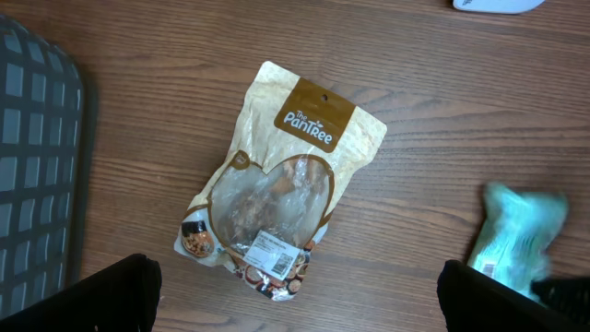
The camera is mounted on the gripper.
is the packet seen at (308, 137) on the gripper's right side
yep
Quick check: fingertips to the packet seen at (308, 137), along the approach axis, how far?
about 8.6 inches
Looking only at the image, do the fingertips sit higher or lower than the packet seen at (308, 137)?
lower
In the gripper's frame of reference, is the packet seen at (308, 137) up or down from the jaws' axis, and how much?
down 1.4 inches
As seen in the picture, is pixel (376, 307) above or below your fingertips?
below
